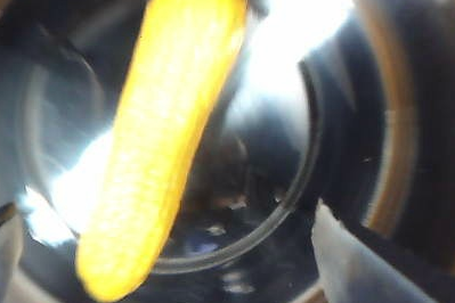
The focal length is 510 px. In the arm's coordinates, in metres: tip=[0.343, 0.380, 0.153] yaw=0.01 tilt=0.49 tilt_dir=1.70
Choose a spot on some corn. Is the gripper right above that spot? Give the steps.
Corn: pixel (161, 131)
Spot straight below the gripper: (174, 205)
Gap right in the image: about -0.005 m
Gap up in the image: about 0.026 m
Image right, in the arm's axes = (cos(yaw), sin(yaw)) = (cos(0.01), sin(0.01)) = (1.000, 0.010)
Image up, in the arm's axes = (-sin(yaw), cos(yaw)) = (-0.010, 1.000)
Move = gap right * image right + gap up * image up = -0.005 * (1.000, 0.010) + 0.026 * (-0.010, 1.000) = (-0.005, 0.026) m
Goal = tip + move = (0.343, 0.380) + (-0.005, 0.026) = (0.338, 0.406) m
Length of the move = sqrt((-0.005)^2 + 0.026^2) = 0.026 m
Lined up (within 0.02 m)? 0.026 >= 0.02, so no
